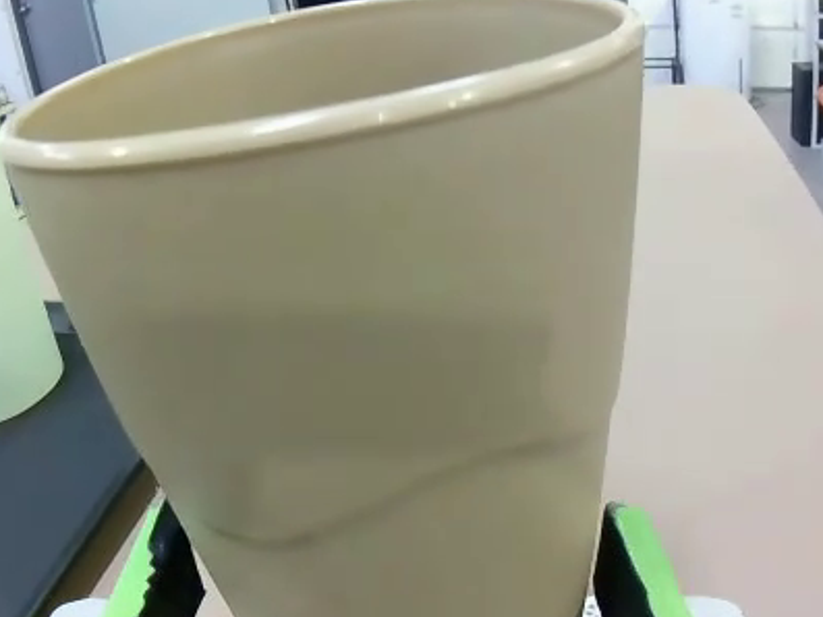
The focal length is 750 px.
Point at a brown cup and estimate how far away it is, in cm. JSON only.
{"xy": [334, 228], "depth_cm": 6.2}
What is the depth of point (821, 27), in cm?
261.7
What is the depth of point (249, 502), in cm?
8.3
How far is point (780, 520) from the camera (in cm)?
20.4
